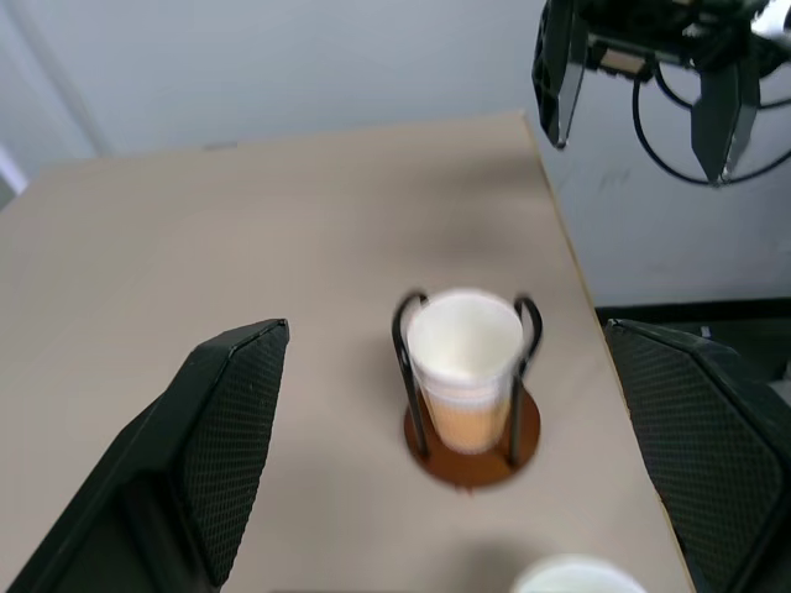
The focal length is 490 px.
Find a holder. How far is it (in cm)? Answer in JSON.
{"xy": [492, 466], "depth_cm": 34.6}
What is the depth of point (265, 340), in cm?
9.0
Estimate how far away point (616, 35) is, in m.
0.22
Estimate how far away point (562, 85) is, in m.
0.20
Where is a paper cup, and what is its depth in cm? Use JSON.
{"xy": [465, 339], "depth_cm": 30.6}
